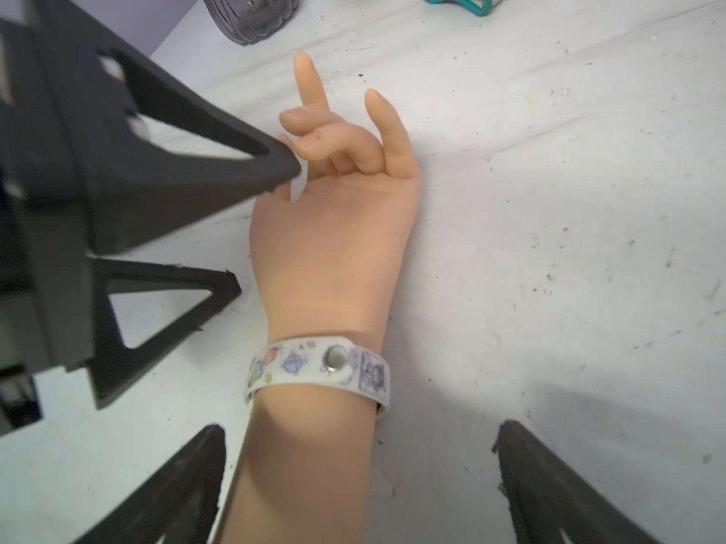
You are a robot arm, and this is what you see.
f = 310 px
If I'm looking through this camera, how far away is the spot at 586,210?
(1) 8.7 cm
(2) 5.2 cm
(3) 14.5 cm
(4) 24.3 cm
3
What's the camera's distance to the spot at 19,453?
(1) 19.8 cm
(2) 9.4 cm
1
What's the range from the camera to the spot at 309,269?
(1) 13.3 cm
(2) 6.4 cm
1
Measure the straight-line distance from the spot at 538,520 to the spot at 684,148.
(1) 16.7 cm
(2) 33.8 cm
1
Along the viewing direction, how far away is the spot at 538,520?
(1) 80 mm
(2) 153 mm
1
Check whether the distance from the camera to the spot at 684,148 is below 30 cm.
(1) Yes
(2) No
1
